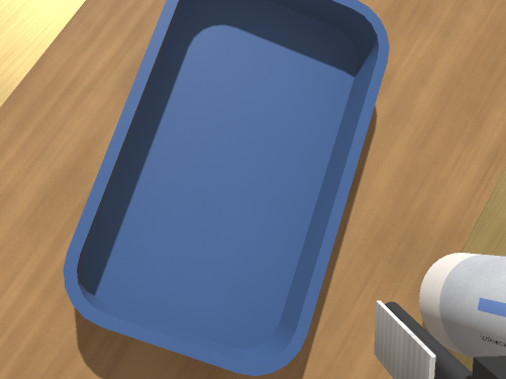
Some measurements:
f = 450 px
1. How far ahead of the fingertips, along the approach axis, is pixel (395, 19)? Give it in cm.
13.2 cm
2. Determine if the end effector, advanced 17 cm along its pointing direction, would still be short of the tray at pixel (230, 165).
No
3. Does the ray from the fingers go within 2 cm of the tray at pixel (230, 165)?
No
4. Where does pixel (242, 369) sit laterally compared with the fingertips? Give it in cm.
Right by 2.6 cm
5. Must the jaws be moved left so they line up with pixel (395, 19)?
No
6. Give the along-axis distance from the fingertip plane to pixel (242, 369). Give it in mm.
55 mm
